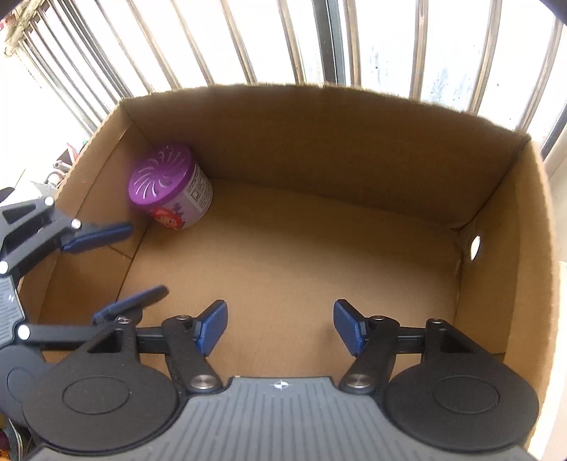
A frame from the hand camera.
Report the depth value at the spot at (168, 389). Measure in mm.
53 mm.
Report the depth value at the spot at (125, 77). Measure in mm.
579 mm.
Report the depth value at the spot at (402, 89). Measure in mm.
408 mm.
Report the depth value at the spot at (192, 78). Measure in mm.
539 mm.
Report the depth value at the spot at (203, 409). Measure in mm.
49 mm.
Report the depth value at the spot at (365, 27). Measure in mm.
324 mm.
